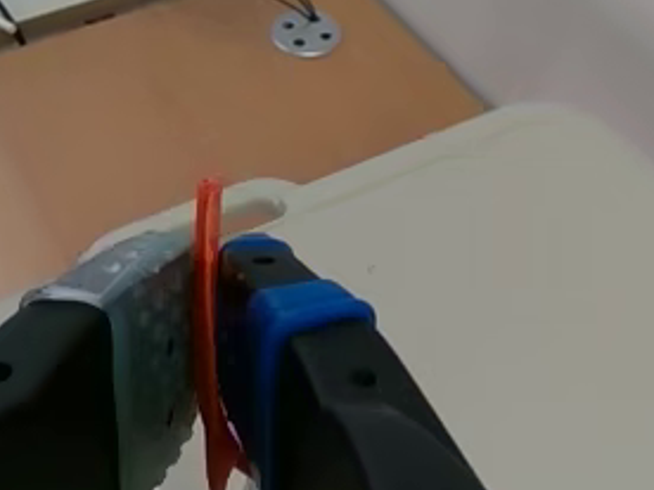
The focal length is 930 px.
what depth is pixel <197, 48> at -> 96.1 cm
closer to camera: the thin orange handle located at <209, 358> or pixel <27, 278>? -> the thin orange handle located at <209, 358>
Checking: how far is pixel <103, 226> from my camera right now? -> 80.9 cm
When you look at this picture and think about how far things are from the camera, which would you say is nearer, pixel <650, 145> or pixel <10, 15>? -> pixel <650, 145>
